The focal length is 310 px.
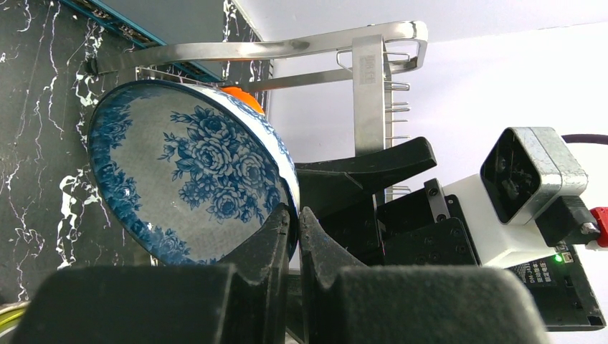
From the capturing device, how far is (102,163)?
0.562ft

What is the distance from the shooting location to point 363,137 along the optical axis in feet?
1.003

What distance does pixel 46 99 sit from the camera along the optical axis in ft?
1.159

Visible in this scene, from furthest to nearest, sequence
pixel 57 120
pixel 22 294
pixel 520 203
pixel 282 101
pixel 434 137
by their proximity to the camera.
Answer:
pixel 282 101 → pixel 434 137 → pixel 57 120 → pixel 22 294 → pixel 520 203

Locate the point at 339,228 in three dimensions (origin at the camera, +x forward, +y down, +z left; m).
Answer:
(0.210, 0.036, -0.028)

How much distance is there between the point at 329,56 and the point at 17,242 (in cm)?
89.0

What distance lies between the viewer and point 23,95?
0.332 m

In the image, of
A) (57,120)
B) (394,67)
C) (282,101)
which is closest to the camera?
(57,120)

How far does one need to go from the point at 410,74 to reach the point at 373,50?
667mm

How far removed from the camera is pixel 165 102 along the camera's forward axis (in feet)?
0.494

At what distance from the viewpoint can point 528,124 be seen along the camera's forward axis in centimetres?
77.6

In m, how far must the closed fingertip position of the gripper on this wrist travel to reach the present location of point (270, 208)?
0.017

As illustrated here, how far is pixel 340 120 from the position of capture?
927 mm

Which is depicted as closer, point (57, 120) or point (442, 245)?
point (442, 245)

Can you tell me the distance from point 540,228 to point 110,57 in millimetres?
492

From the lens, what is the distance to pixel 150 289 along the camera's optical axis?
32 millimetres

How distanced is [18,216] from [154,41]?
0.955 feet

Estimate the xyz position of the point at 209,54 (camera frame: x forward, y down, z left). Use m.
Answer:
(0.366, -0.143, 0.106)

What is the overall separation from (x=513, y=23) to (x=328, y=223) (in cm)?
90.6

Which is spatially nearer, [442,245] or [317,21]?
[442,245]

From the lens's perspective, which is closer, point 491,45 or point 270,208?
point 270,208

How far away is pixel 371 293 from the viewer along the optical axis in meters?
0.032

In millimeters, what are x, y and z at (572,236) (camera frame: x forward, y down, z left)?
(151, 30, -135)

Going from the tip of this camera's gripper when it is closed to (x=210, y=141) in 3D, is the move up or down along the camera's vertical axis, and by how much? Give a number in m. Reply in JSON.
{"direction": "up", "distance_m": 0.035}

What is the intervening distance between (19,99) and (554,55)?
1.088m

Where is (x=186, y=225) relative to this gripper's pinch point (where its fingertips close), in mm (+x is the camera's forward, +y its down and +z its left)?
(37, 13, 65)

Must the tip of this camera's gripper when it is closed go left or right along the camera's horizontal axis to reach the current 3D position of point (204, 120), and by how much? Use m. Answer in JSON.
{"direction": "left", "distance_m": 0.044}
